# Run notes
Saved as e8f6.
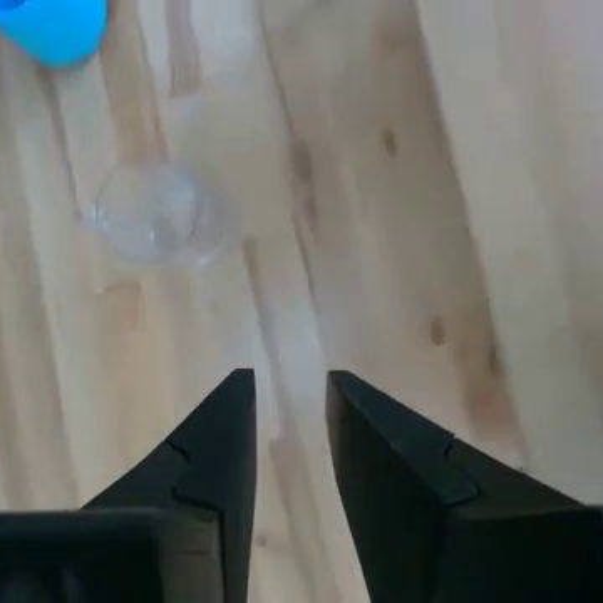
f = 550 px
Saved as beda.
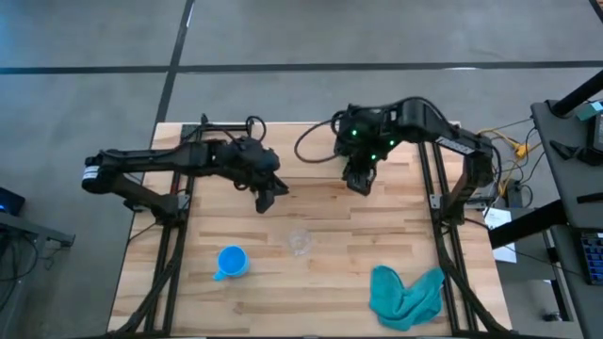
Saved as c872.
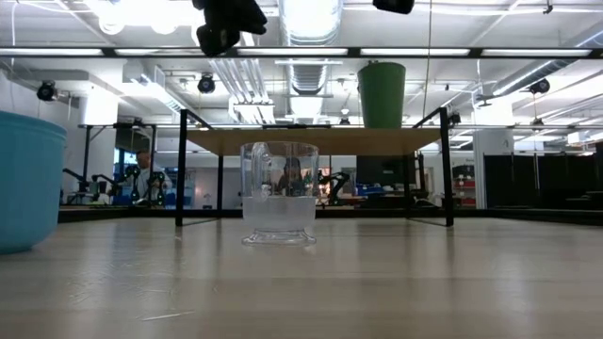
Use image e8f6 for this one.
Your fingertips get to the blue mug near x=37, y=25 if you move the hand 6.8 in left, 4.2 in up and 14.3 in forward.
